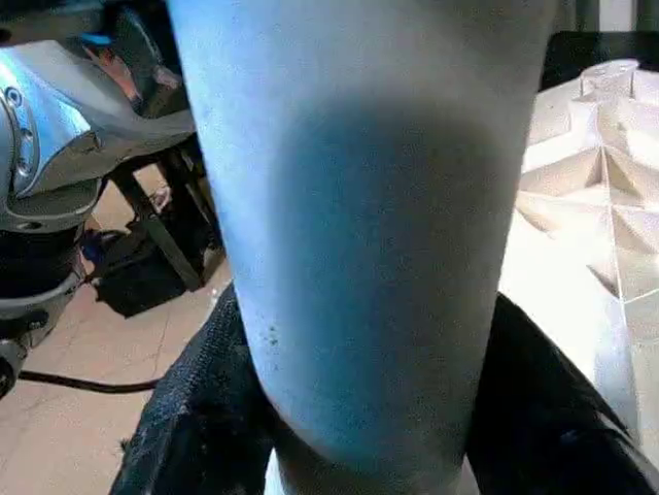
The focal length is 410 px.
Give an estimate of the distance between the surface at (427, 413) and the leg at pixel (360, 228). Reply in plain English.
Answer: Estimated: 0.038 m.
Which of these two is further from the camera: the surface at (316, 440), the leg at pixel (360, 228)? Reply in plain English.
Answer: The surface at (316, 440).
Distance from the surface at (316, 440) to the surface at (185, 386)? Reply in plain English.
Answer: About 0.025 m, straight-line.
